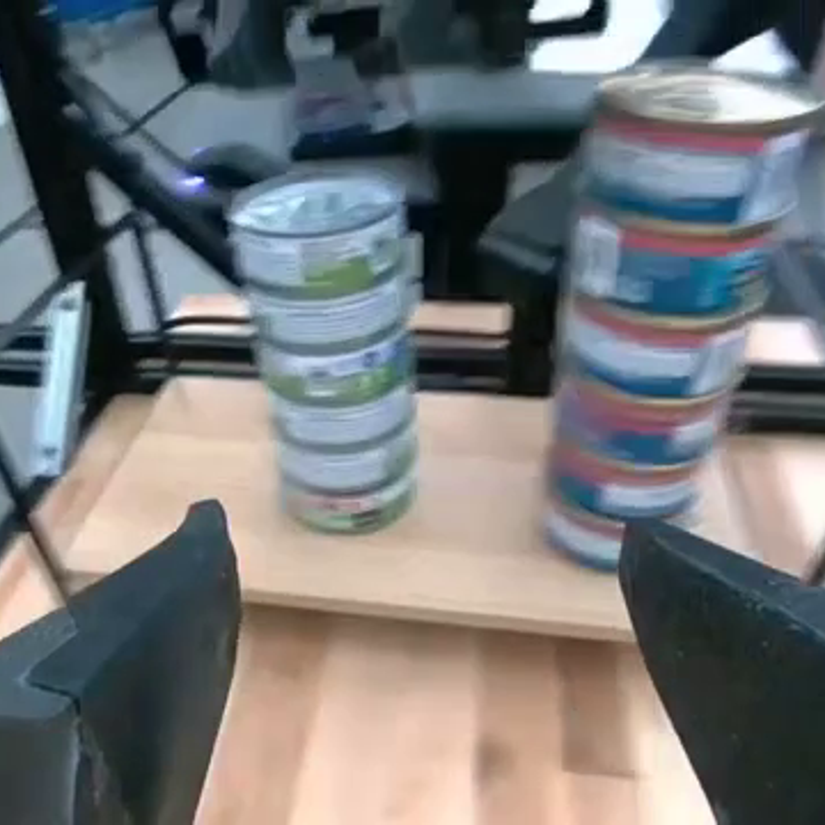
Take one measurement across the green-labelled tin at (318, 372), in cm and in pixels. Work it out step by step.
Real span ≈ 7.9 cm
Opposite edges: (264, 378), (414, 363)
Span in the image = √((414 − 264)² + (378 − 363)²) = 151 px
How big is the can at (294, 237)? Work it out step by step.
Real span ≈ 8.0 cm
Opposite edges: (232, 237), (404, 237)
Span in the image = 404 − 232 = 172 px
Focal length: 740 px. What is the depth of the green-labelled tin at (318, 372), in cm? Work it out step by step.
Distance from the camera = focal length × real span / span in the image = 740 × 7.9 / 151 = 38.7 cm
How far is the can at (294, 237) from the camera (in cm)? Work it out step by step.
Distance from the camera = focal length × real span / span in the image = 740 × 8.0 / 172 = 34.4 cm
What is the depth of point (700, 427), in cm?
34.2
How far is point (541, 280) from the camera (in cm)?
51.7
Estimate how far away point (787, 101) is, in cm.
27.0
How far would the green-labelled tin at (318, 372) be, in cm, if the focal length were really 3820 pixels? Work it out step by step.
Distance from the camera = focal length × real span / span in the image = 3820 × 7.9 / 151 = 199.9 cm
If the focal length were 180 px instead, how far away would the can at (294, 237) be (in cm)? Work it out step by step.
Distance from the camera = focal length × real span / span in the image = 180 × 8.0 / 172 = 8.4 cm
